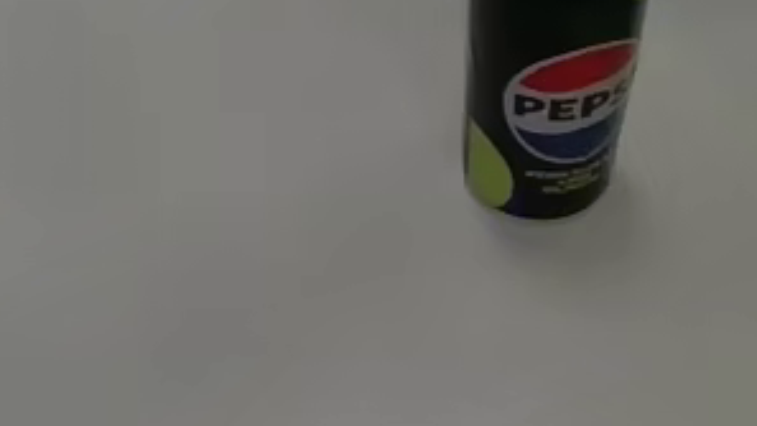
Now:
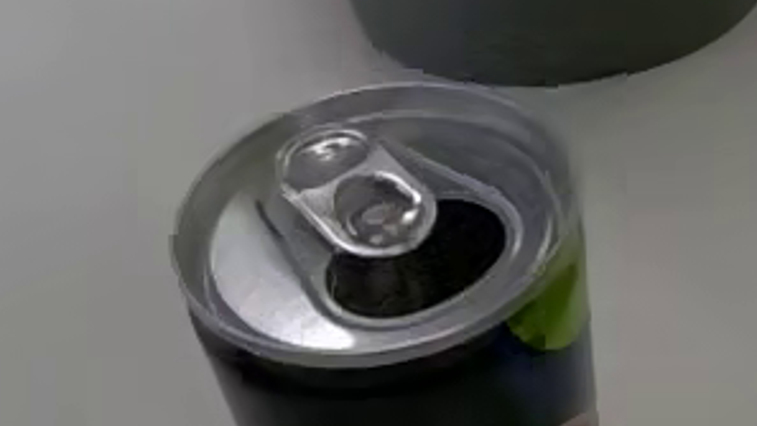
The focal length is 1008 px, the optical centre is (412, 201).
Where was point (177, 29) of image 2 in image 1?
out of view
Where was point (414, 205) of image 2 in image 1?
out of view
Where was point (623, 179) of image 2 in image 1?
out of view
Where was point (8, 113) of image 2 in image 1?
out of view
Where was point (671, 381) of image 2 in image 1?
[672, 83]
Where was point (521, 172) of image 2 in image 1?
out of view
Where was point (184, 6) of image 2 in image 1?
out of view
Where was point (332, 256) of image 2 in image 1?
out of view
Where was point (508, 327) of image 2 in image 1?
out of view
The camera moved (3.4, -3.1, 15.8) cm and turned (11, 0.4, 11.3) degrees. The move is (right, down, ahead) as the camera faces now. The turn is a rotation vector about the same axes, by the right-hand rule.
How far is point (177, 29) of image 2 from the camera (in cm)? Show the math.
Match in image 1: out of view, so can't triangulate
Estimated depth ≈ 39.3 cm
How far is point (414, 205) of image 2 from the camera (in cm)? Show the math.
Match in image 1: out of view, so can't triangulate
Estimated depth ≈ 12.7 cm
